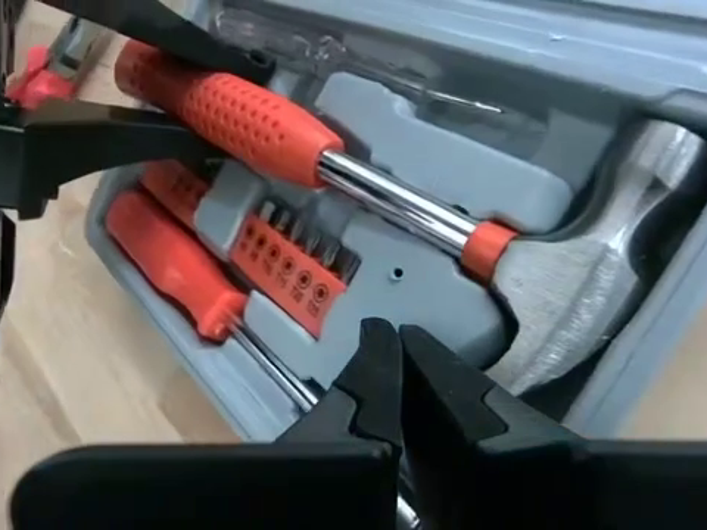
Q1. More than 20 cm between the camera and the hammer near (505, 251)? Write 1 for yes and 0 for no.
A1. 0

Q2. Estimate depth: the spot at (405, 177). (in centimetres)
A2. 12.0 cm

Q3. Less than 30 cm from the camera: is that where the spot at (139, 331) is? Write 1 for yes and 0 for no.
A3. 1

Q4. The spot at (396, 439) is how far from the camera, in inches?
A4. 2.4 in

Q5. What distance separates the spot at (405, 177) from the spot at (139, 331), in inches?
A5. 4.5 in

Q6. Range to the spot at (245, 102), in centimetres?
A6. 14.2 cm

